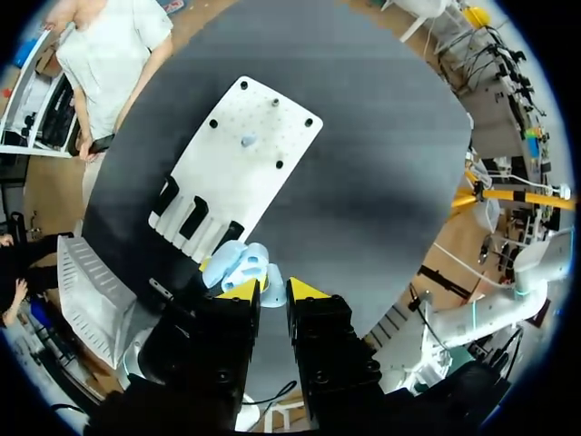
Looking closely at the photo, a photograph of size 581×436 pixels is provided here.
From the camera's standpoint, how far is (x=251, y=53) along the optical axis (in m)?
0.259

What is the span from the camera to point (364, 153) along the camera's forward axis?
287 mm

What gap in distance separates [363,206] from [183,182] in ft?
0.953

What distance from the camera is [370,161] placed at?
289 mm

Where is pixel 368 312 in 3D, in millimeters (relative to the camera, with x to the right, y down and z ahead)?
(177, 201, 320)

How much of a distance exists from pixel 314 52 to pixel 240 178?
0.916 ft

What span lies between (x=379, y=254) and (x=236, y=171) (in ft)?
0.922

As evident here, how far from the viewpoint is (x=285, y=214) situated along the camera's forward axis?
291mm

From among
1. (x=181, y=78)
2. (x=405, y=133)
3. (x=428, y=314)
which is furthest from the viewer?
(x=428, y=314)

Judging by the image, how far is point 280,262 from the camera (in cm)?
29.8

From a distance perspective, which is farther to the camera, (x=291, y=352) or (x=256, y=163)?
(x=291, y=352)

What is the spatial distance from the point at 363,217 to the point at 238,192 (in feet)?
0.669

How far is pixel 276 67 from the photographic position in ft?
0.869

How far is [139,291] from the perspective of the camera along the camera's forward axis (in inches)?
11.56

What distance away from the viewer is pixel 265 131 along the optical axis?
0.270 m

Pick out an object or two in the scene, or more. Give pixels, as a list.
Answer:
- small pale earbud (271, 293)

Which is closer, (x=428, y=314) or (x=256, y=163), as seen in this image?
(x=256, y=163)

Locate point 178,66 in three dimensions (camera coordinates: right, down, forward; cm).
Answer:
(-19.7, -28.1, 25.3)
